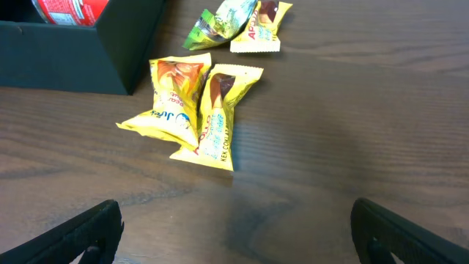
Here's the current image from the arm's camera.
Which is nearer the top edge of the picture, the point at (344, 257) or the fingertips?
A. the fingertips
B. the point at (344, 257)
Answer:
A
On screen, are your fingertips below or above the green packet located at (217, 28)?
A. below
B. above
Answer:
A
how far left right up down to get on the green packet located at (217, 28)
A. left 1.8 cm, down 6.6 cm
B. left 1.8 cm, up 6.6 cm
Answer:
B
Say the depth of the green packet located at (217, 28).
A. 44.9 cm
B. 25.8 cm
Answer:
B
